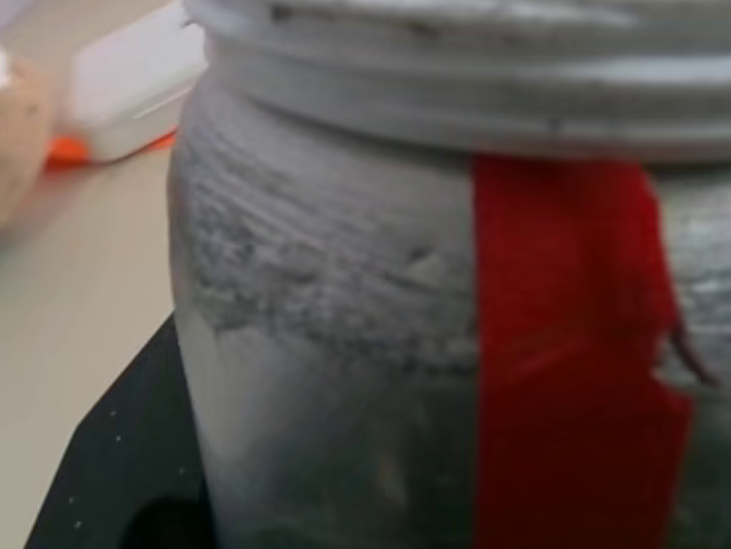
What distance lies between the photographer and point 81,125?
12.28 inches

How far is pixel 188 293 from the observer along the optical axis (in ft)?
0.195

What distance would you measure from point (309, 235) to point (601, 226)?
0.021m

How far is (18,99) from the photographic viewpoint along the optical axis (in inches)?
11.36

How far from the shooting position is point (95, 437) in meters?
0.067

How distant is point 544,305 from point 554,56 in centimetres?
1.7

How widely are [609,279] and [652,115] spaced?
0.039 feet

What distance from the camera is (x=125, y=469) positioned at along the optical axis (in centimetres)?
6.3

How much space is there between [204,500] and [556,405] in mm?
28

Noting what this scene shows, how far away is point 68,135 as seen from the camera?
316 mm

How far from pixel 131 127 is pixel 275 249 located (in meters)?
0.277

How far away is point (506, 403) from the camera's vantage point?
0.057 m

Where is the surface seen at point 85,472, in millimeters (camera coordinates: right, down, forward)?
(-22, 16, 63)

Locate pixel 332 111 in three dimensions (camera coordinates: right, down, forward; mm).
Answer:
(-2, -12, 55)

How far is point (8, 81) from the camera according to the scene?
28.7 cm

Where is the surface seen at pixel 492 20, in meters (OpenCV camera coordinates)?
(0.008, -0.017, 0.050)

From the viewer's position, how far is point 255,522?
0.059m
